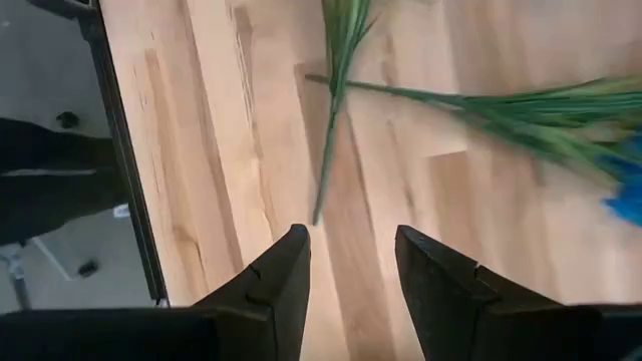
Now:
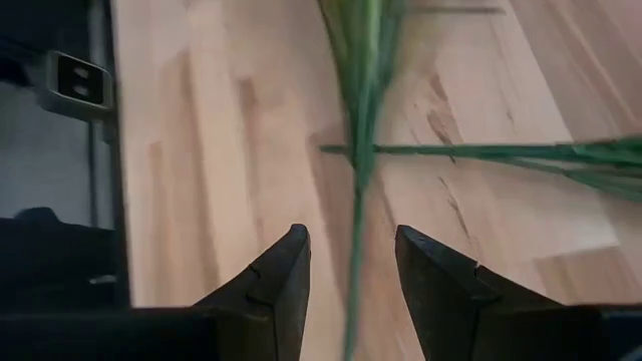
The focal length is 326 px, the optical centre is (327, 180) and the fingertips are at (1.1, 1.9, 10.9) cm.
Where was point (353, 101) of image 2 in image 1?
[335, 45]
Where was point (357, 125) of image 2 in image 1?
[338, 68]
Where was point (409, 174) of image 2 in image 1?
[366, 103]
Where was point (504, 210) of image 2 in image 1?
[417, 130]
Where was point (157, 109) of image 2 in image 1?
[149, 18]
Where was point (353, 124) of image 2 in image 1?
[334, 65]
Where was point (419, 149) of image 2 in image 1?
[374, 87]
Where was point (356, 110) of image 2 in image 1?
[337, 53]
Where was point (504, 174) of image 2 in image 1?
[420, 109]
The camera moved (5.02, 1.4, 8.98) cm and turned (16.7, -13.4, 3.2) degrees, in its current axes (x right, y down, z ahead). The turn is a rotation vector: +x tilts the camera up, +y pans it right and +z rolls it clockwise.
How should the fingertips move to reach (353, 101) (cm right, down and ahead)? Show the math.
In image 1: (335, 45)
Lens distortion: small
With the camera's turn undone = (335, 45) rotated by (-16.7, 13.4, -3.2) degrees = (405, 143)
Disparity in x = 405 - 353 = 52 px
Pixels from centre = 405 - 327 = 78 px
Depth = (focal length * move right - pixels from centre * move ahead) / disparity = (326 * 5.02 - 78 * 8.98) / 52 = (1636.52 - 700.44) / 52 = 936.08 / 52 = 18.0 cm
Right of the camera = (x - centre x) * depth / focal length = (353 - 327) * 18.0 / 326 = 1.4 cm
Down from the camera = (y - centre y) * depth / focal length = (101 - 180) * 18.0 / 326 = -4.4 cm
Offset = (right, down, depth) - fingertips = (1.4, -4.4, 18.0) - (1.1, 1.9, 10.9) = (0.3, -6.3, 7.1) cm
Between the fingers? no
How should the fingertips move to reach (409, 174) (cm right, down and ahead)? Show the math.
In image 1: (366, 103)
Lens distortion: small
With the camera's turn undone = (366, 103) rotated by (-16.7, 13.4, -3.2) degrees = (443, 194)
Disparity in x = 443 - 409 = 34 px
Pixels from centre = 443 - 327 = 116 px
Depth = (focal length * move right - pixels from centre * move ahead) / disparity = (326 * 5.02 - 116 * 8.98) / 34 = (1636.52 - 1041.68) / 34 = 594.84 / 34 = 17.5 cm
Right of the camera = (x - centre x) * depth / focal length = (409 - 327) * 17.5 / 326 = 4.4 cm
Down from the camera = (y - centre y) * depth / focal length = (174 - 180) * 17.5 / 326 = -0.3 cm
Offset = (right, down, depth) - fingertips = (4.4, -0.3, 17.5) - (1.1, 1.9, 10.9) = (3.3, -2.2, 6.6) cm
Between the fingers? no
